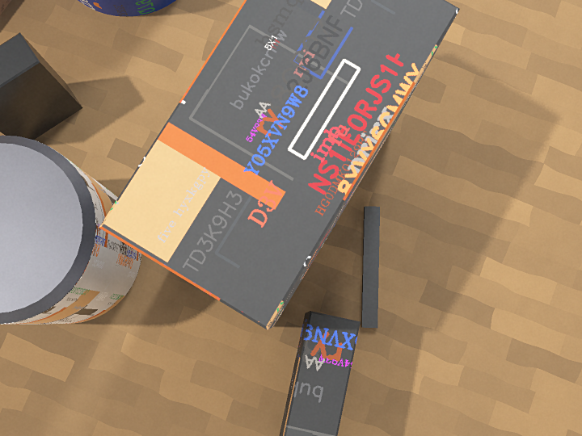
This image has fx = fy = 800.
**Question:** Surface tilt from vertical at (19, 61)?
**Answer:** roughly 90°

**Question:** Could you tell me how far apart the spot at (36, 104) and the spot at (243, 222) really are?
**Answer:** roughly 18.2 cm

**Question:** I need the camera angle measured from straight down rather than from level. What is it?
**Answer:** roughly 7°

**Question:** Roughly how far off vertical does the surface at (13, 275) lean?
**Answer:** roughly 90°

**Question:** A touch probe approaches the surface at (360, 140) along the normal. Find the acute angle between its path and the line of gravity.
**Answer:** roughly 0°

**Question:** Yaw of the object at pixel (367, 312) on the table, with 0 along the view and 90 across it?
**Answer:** roughly 2°

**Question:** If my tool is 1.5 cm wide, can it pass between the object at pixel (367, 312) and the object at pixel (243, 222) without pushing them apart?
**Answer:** nope

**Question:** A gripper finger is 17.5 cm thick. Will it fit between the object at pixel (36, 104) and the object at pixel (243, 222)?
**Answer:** nope

